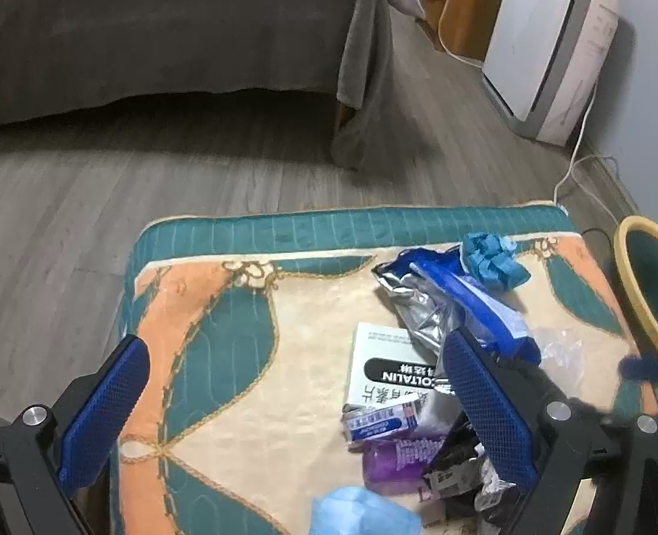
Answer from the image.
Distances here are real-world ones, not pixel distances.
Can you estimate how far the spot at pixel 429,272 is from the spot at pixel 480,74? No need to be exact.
Around 140 centimetres.
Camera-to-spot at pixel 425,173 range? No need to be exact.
About 82 centimetres.
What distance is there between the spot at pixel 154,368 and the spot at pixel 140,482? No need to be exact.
They're about 9 centimetres apart.
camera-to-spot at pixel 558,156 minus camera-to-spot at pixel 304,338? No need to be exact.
It's 69 centimetres farther away.
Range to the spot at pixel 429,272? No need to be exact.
The spot at pixel 429,272 sits about 29 centimetres away.
